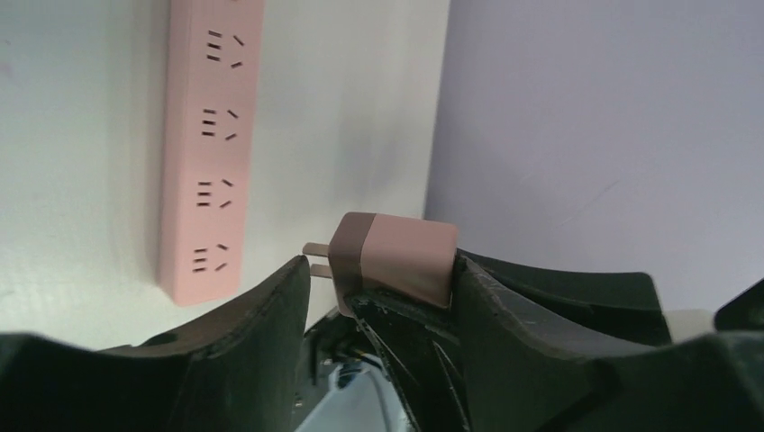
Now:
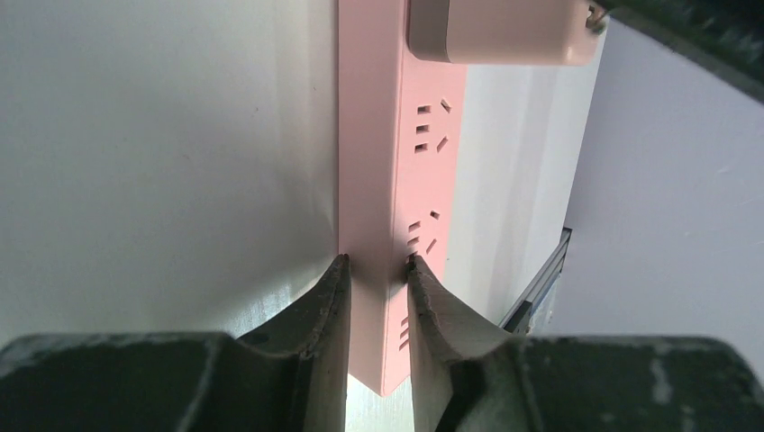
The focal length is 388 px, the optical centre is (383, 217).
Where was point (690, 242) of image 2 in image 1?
[511, 231]
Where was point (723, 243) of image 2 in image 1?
[531, 230]
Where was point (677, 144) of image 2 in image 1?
[496, 157]
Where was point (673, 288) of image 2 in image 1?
hidden
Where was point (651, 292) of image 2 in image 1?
hidden
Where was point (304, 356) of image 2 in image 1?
on the gripper
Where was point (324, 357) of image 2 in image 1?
on the gripper
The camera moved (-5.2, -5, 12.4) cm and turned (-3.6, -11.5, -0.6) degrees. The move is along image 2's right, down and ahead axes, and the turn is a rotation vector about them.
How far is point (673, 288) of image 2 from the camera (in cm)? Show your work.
Match in image 1: hidden, so can't triangulate
Depth by eye ≈ 56.8 cm
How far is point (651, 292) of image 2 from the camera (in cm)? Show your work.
Match in image 1: hidden, so can't triangulate
Depth by eye ≈ 58.9 cm
